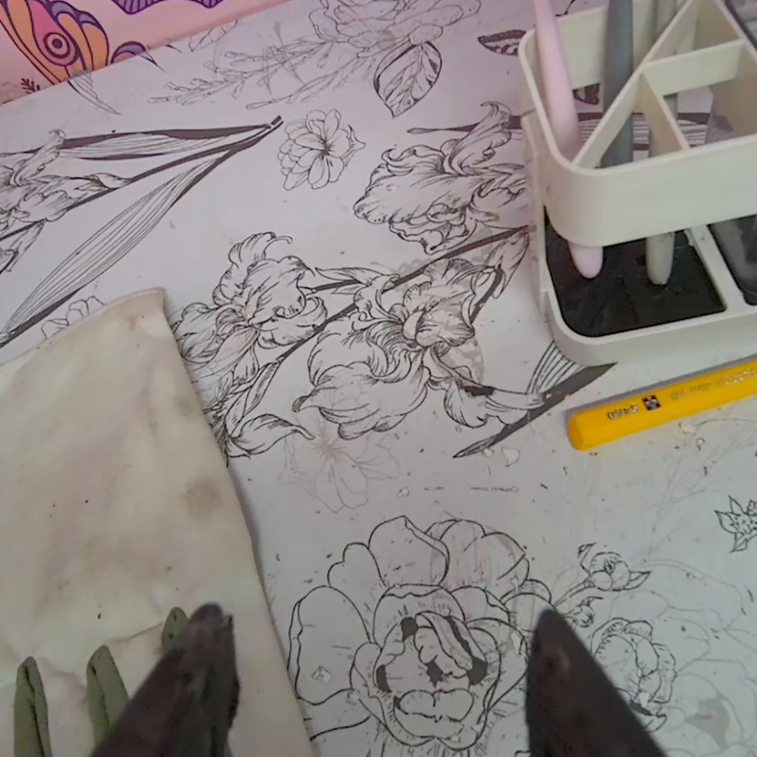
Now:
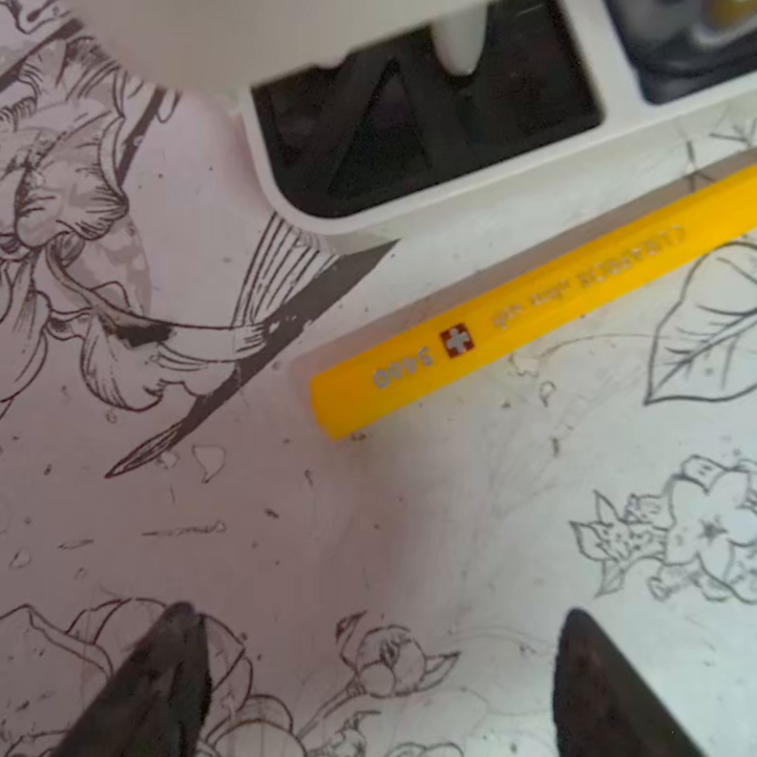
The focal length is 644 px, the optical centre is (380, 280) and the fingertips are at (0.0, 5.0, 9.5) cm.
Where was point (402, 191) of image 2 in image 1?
[624, 329]
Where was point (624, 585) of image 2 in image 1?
[748, 548]
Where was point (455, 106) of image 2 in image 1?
[652, 301]
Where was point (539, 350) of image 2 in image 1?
[695, 422]
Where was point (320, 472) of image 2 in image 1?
[571, 468]
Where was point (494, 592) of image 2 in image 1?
[671, 542]
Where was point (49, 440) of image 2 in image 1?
[423, 436]
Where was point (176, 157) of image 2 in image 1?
[501, 314]
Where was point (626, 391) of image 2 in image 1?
[746, 447]
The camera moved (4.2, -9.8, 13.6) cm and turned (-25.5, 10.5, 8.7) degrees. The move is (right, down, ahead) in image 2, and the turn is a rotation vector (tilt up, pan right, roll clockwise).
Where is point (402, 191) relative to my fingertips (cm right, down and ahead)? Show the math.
Match in image 1: (624, 329)
Lens distortion: small, but non-square pixels can throw off triangulation
Depth by eye: about 13.1 cm
Right of the camera = (x - centre x) * depth / focal length = (402 - 380) * 13.1 / 644 = 0.4 cm
Down from the camera = (y - centre y) * depth / focal length = (191 - 280) * 13.1 / 644 = -1.8 cm
Offset = (right, down, depth) - fingertips = (0.4, -1.8, 13.1) - (0.0, 5.0, 9.5) = (0.4, -6.8, 3.6) cm
Would the fingertips close on that exact spot? no
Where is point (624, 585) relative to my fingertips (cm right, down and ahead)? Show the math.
Match in image 1: (748, 548)
Lens distortion: small
Corrected for the turn = (748, 548) rotated by (25.5, -10.5, -8.7) degrees = (599, 197)
Parallax in y = 197 - 585 = -388 px
Pixels from centre = 197 - 280 = -83 px
Depth = (focal length * move down - pixels from centre * move ahead) / parallax = (644 * (-9.8) - (-83) * 13.6) / (-388) = (-6311.2 - (-1128.8)) / (-388) = -5182.4 / (-388) = 13.4 cm
Right of the camera: about 5.1 cm
Down from the camera: about 6.0 cm
Offset = (right, down, depth) - fingertips = (5.1, 6.0, 13.4) - (0.0, 5.0, 9.5) = (5.1, 1.0, 3.9) cm
Would the fingertips close on that exact spot? no
